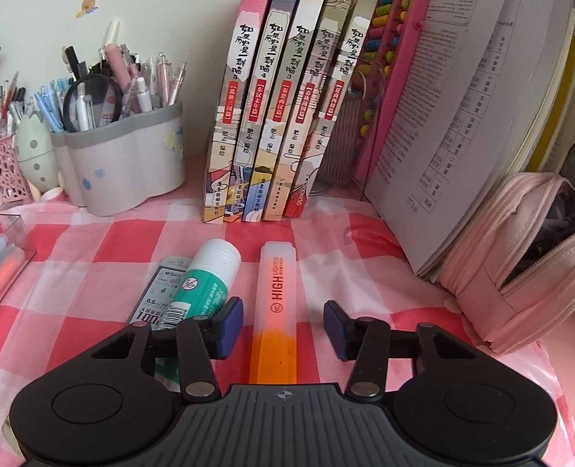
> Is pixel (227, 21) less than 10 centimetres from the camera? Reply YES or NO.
NO
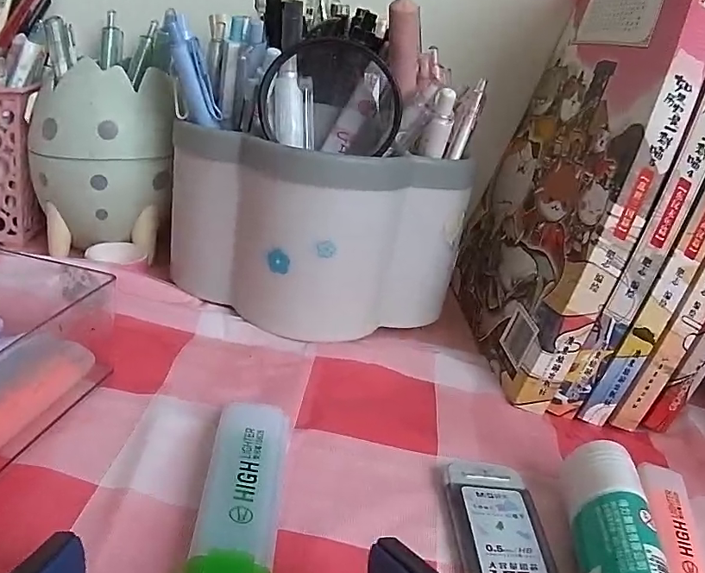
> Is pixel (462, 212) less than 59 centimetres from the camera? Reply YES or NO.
YES
